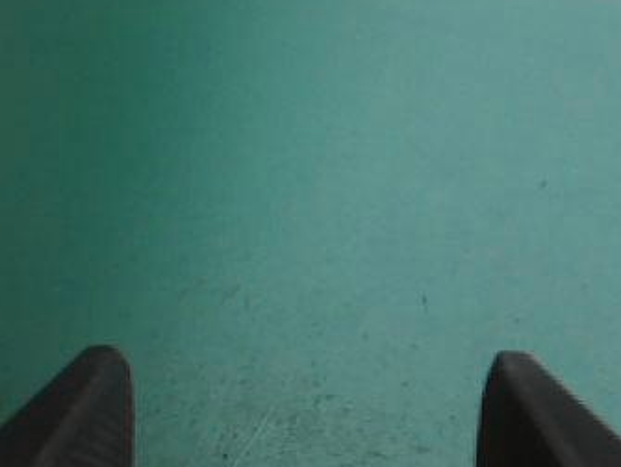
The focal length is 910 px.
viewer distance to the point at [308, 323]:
0.438 metres
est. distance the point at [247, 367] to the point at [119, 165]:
0.127 metres
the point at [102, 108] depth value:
0.487 metres
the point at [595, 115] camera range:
0.479 metres
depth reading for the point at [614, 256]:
0.448 metres
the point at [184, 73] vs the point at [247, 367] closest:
the point at [247, 367]
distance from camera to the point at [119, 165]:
0.473 metres
